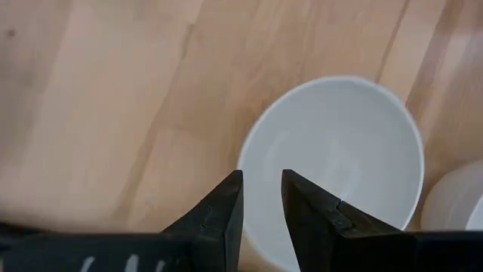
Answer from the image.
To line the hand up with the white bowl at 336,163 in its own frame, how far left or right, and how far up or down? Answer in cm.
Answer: 8.8 right, then 5.7 down
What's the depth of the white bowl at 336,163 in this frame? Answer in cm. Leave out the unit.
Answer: 25.7
